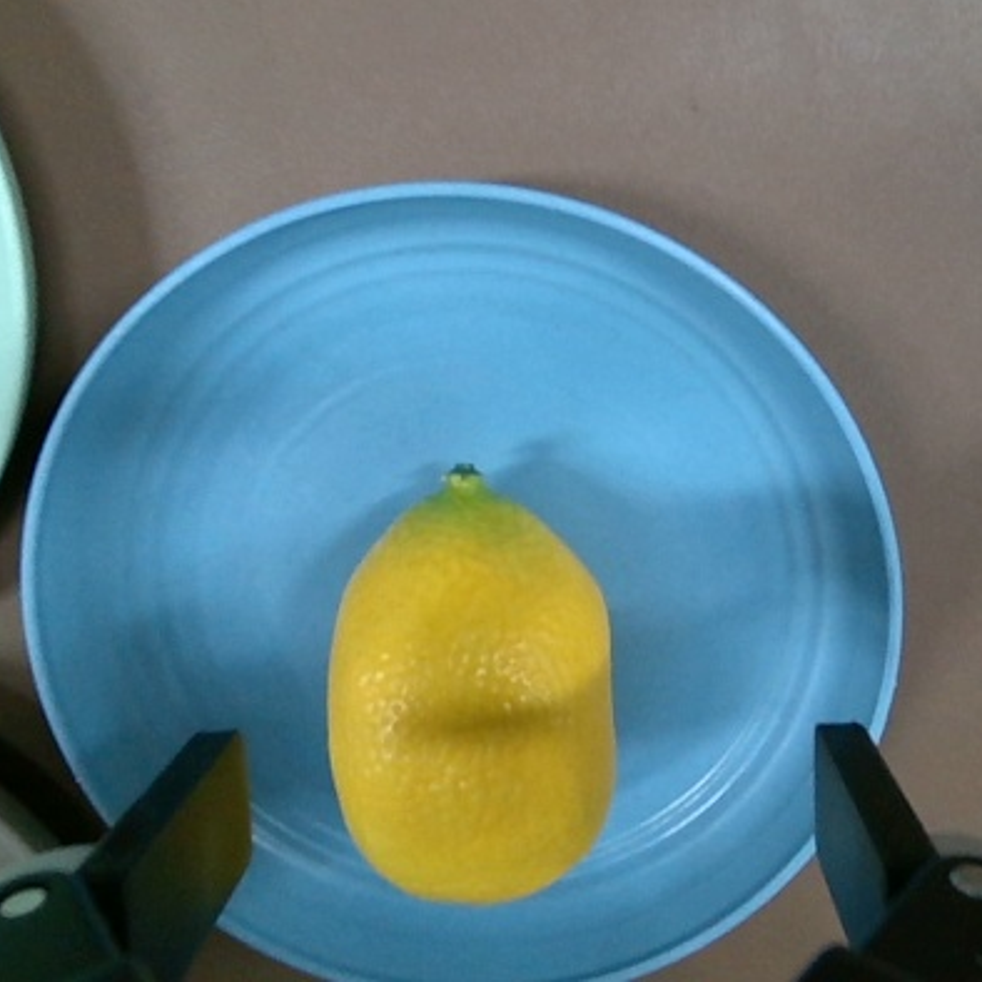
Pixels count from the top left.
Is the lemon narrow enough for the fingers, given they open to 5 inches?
Yes

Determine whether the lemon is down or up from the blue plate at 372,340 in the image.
Down

